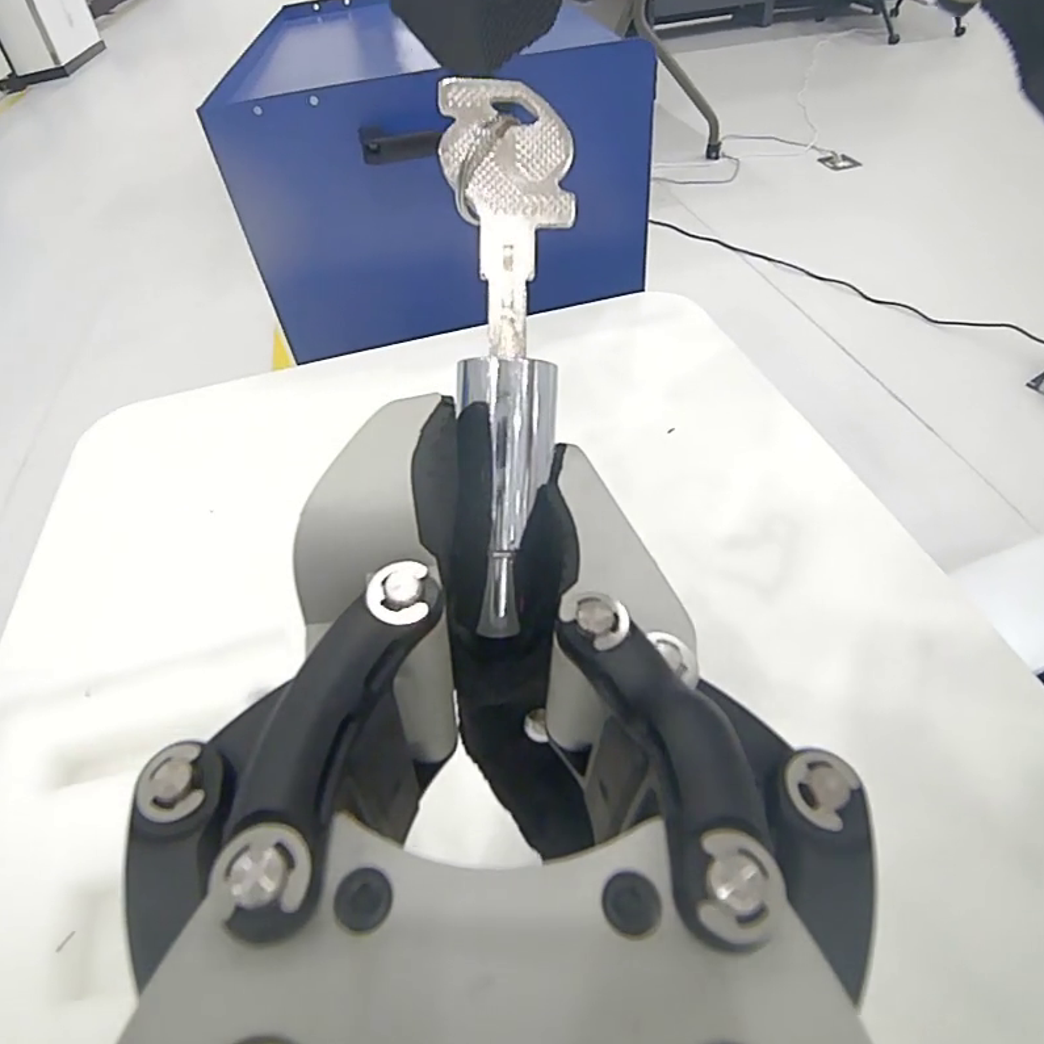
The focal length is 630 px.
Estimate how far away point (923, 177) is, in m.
2.13
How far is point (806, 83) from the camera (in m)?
2.97
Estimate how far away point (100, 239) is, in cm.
245.1
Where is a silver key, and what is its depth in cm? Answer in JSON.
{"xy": [506, 171], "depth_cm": 12.7}
